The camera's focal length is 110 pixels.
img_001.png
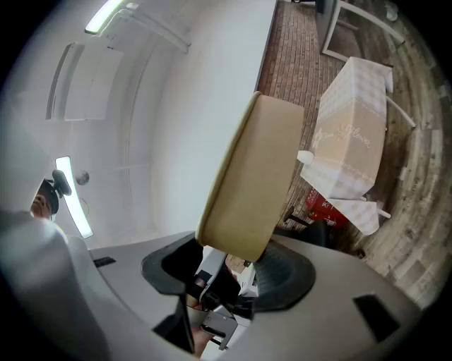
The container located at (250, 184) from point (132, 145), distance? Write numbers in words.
Eighty-seven inches
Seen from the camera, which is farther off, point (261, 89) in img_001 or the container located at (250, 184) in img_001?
Point (261, 89) in img_001
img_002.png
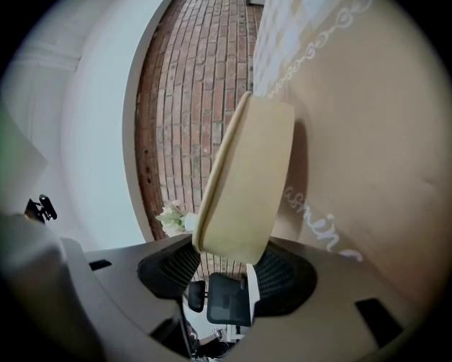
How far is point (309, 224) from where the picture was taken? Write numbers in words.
Three inches
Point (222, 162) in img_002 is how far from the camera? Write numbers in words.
Three inches
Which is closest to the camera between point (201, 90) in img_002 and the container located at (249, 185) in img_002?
The container located at (249, 185) in img_002
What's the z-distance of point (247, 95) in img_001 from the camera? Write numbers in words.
Thirty-nine inches
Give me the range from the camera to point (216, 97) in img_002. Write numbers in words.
Twenty inches
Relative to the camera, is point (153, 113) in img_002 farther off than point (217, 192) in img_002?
Yep
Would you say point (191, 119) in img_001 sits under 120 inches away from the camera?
Yep
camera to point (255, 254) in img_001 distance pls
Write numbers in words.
Three inches
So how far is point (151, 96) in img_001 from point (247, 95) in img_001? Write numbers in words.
Sixty-six inches
